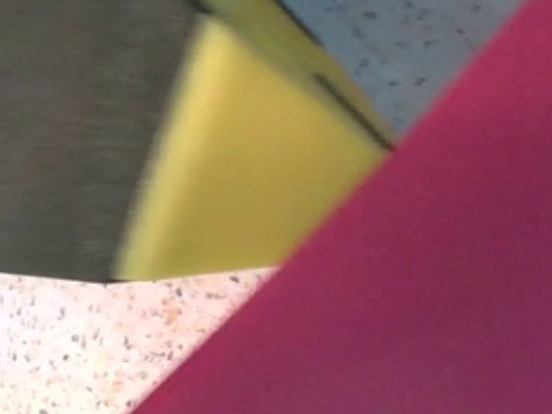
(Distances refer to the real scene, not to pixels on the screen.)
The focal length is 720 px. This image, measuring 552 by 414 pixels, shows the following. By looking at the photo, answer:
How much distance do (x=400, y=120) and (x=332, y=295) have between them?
3.66 inches

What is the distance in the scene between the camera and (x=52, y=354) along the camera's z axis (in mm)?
228

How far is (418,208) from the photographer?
0.102 metres

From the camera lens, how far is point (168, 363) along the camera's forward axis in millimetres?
204

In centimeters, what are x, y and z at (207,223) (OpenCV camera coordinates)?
(-0.9, 0.2, 9.4)

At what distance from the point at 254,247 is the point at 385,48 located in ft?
0.355

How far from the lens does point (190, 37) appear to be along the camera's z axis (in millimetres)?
86

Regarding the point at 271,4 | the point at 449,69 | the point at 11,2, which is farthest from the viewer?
the point at 449,69

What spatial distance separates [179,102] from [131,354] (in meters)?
0.140

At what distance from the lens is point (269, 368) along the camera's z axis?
10.2cm

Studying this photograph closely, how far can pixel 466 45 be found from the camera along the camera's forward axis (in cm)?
18.1

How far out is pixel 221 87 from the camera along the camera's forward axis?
0.087 m

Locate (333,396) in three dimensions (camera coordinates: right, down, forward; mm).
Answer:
(9, 29, 107)

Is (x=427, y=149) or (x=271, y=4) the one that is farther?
(x=271, y=4)

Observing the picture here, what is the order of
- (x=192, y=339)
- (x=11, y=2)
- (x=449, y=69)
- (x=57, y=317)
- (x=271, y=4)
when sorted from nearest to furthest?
(x=11, y=2) < (x=271, y=4) < (x=449, y=69) < (x=192, y=339) < (x=57, y=317)

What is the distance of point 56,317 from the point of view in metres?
0.231

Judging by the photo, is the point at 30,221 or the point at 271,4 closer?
the point at 30,221

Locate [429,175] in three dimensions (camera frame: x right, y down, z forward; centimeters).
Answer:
(2.1, -0.4, 10.1)

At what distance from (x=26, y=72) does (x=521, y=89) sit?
0.210 feet

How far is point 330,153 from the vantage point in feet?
0.321

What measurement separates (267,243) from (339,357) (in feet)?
0.068

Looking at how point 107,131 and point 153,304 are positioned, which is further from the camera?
point 153,304

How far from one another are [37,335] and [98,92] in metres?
0.165
